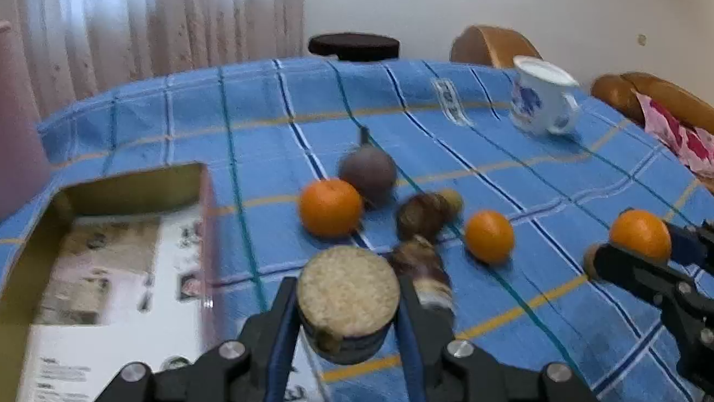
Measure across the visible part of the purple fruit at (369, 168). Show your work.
Actual size ~ 4.8 cm
Edges: (350, 149), (392, 193)
Apparent size = sqrt((392 - 350)**2 + (193 - 149)**2) = 61 px
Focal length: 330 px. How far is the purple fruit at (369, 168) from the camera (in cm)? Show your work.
Distance from the camera = focal length * actual size / apparent size = 330 * 4.8 / 61 = 26.0 cm
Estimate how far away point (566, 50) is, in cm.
205.4
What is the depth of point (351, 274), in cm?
10.7
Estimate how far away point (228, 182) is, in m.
0.297
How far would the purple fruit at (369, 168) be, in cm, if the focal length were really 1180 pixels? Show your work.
Distance from the camera = focal length * actual size / apparent size = 1180 * 4.8 / 61 = 92.9 cm
